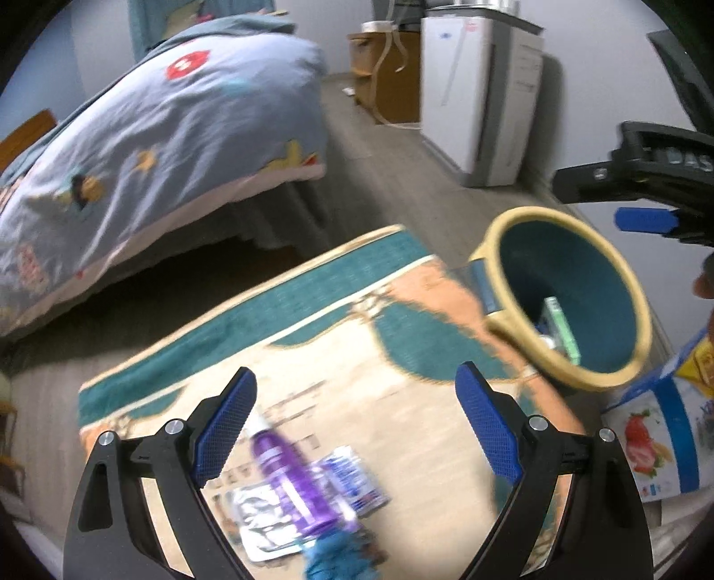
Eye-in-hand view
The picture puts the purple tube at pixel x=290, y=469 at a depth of 16.5 cm.
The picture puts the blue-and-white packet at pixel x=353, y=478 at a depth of 17.4 cm.
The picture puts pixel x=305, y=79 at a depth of 27.3 cm.
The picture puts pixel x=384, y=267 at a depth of 29.7 cm.
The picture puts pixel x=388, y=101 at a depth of 106.5 cm.
